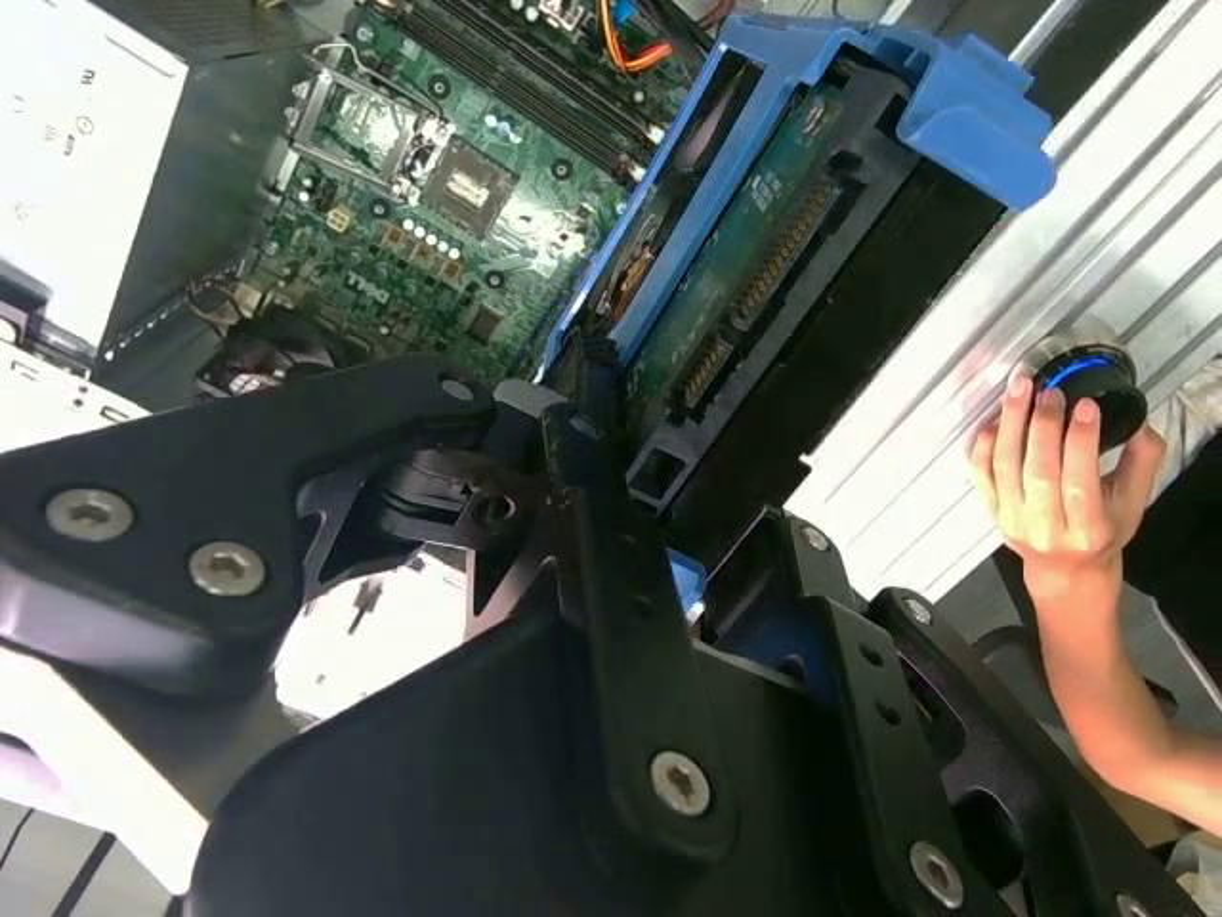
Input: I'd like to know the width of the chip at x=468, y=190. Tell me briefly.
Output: Maybe 0.041 m.
